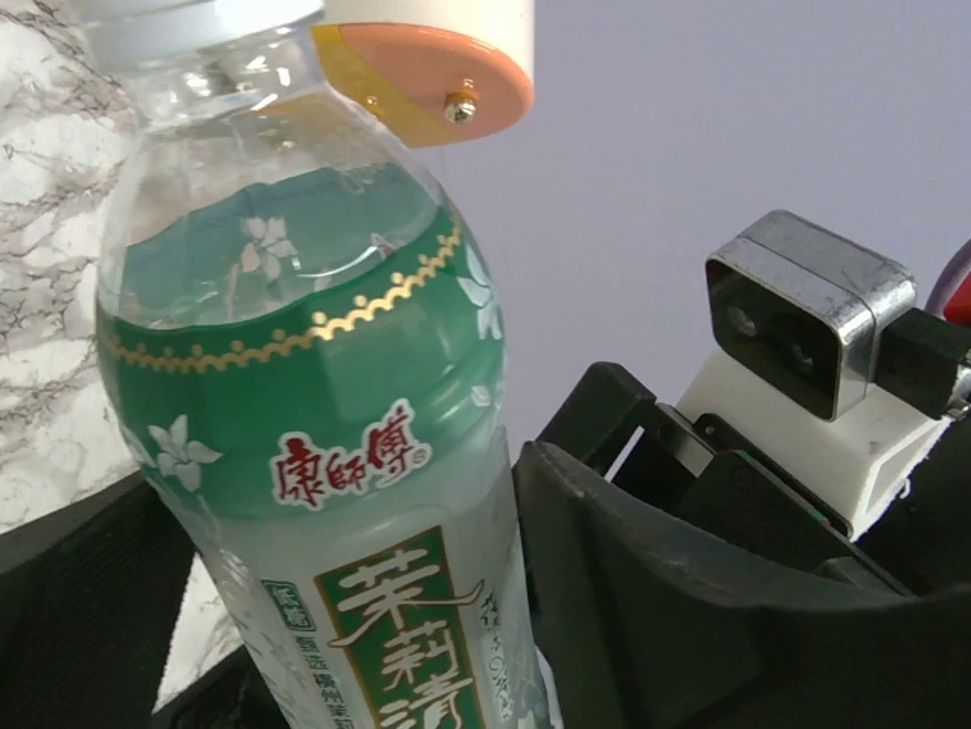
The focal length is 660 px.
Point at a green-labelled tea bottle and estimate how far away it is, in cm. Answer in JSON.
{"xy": [299, 325], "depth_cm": 8.0}
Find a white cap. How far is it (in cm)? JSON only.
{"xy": [137, 28], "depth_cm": 7.9}
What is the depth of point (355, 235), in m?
0.08
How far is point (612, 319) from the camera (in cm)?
73.1
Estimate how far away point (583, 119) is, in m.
0.72
